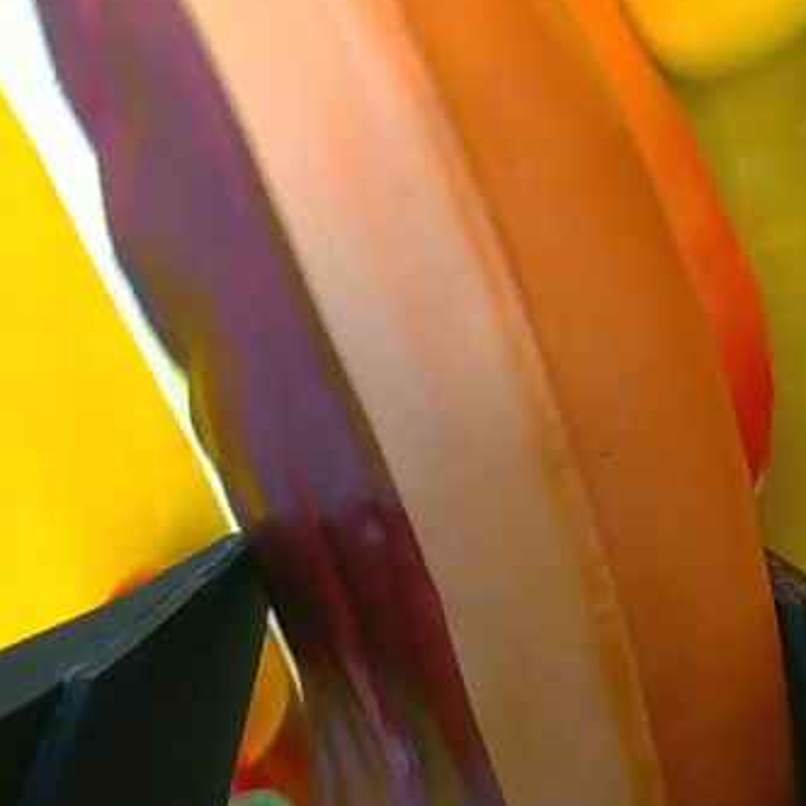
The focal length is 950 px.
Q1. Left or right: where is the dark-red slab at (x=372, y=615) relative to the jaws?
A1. Left.

